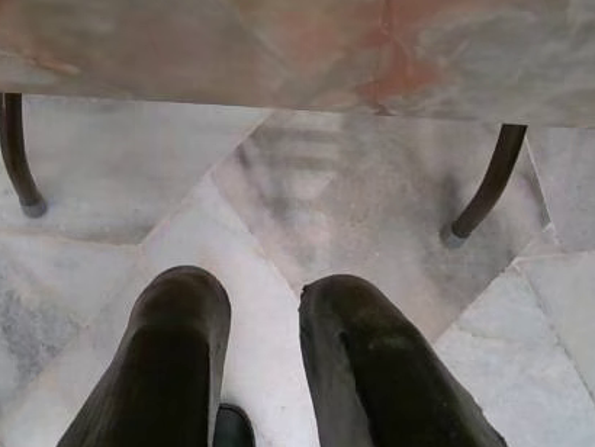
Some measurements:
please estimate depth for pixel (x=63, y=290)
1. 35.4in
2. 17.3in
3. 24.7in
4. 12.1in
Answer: 3. 24.7in
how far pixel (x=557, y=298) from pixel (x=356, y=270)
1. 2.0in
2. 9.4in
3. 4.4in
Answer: 2. 9.4in
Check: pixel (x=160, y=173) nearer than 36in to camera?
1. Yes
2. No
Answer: 1. Yes
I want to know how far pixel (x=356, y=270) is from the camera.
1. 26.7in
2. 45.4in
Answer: 1. 26.7in
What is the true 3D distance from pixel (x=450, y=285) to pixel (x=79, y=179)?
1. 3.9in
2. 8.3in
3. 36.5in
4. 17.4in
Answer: 4. 17.4in
